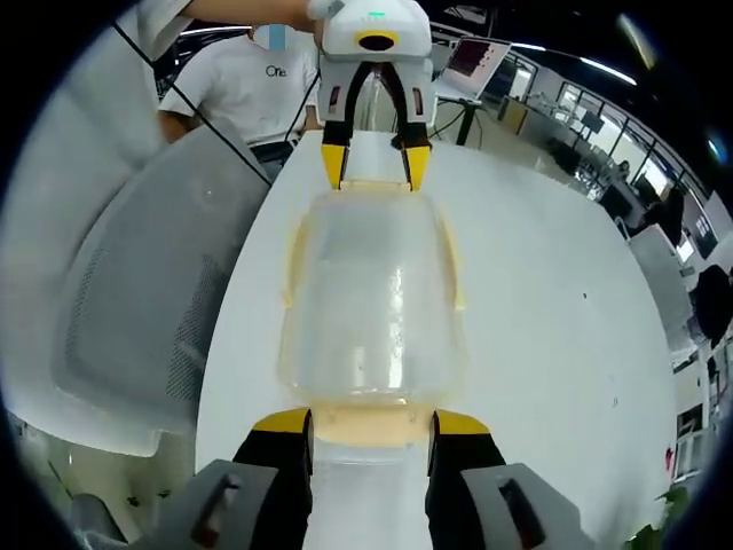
Relative to the camera, point column 345, row 315 sits at a depth of 7.7 inches.
Looking through the camera, point column 510, row 152 is about 99.2 inches away.
Relative to the camera, point column 301, row 437 sits at a depth of 3.1 inches.
Point column 479, row 301 has a depth from the camera of 11.3 inches.
In camera coordinates, point column 270, row 432 has a depth of 3.1 inches.
Looking through the camera, point column 254, row 384 is about 8.4 inches away.
Relative to the camera, point column 196, row 276 sits at a depth of 10.1 inches.
